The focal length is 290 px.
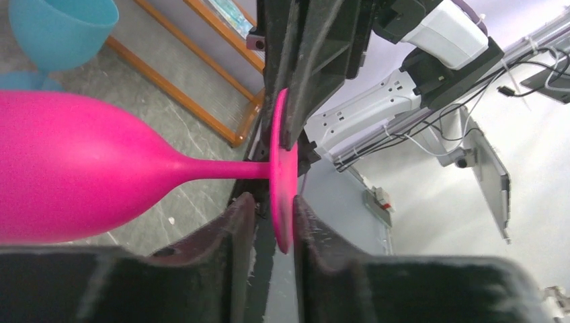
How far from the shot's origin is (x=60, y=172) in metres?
0.12

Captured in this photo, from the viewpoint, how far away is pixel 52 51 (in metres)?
0.29

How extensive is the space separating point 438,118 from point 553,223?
696 mm

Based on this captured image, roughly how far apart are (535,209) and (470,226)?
28.5 cm

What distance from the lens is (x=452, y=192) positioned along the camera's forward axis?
1158 mm

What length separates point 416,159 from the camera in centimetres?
107.7

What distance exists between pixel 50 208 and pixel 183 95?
45.9 cm

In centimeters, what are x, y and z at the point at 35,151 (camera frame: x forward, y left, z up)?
(11.5, 10.0, 0.5)

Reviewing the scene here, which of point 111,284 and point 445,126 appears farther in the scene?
point 445,126

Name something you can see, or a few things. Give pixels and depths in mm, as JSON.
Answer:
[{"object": "bowl", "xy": [74, 168], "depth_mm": 120}]

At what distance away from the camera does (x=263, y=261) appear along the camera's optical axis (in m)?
0.49

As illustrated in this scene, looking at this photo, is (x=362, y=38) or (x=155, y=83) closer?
(x=362, y=38)

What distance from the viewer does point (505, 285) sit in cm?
3.2

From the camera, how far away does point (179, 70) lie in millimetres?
596

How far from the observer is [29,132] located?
0.12 metres

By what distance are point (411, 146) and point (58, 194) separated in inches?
42.30

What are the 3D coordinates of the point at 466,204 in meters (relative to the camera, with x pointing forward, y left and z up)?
(1.182, -0.747, -0.170)

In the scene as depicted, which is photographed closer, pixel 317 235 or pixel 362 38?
pixel 317 235
